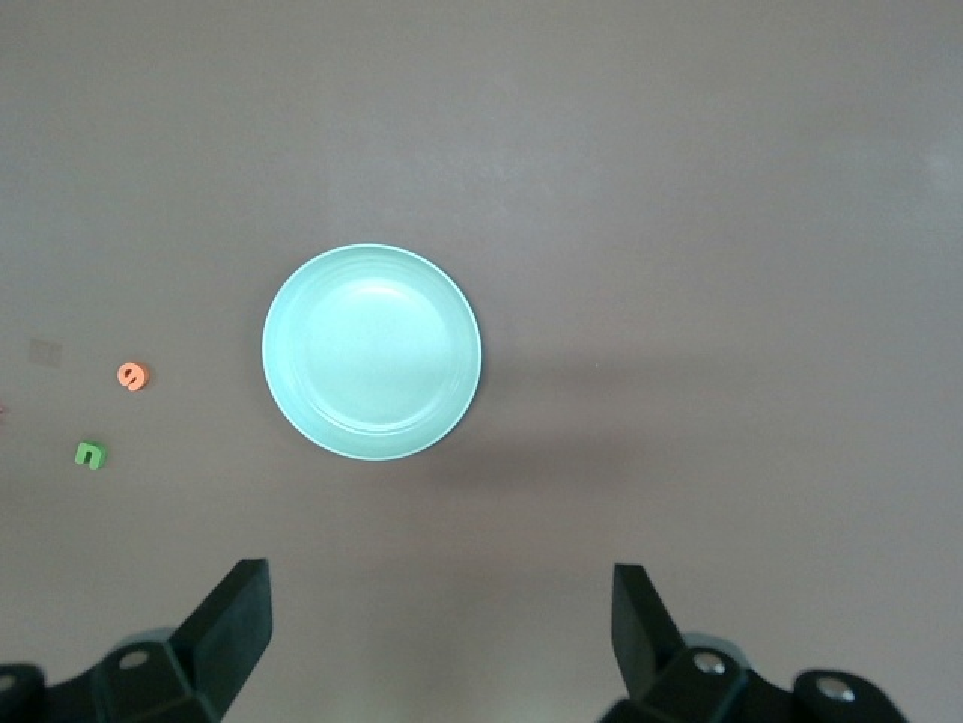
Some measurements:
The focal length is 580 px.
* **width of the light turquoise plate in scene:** 19.7 cm
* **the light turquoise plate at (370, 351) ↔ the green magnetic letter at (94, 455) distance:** 29.4 cm
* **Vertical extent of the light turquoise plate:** 2.1 cm
